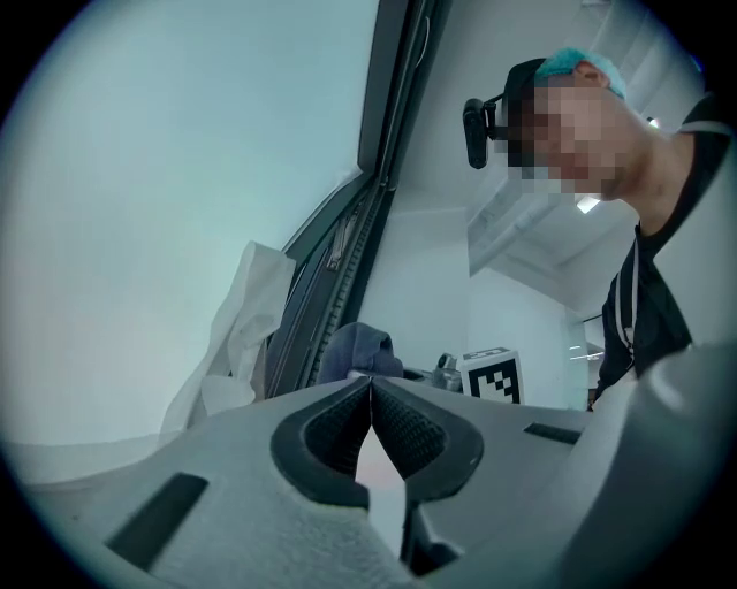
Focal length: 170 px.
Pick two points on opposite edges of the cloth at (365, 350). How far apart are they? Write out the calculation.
Actual size ≈ 9.2 cm
Opposite edges: (323, 354), (393, 349)
Size in pixels = √((393 - 323)² + (354 - 349)²) = 70 px
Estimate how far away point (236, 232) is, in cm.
19.5
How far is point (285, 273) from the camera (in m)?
0.27
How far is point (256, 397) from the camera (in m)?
0.22
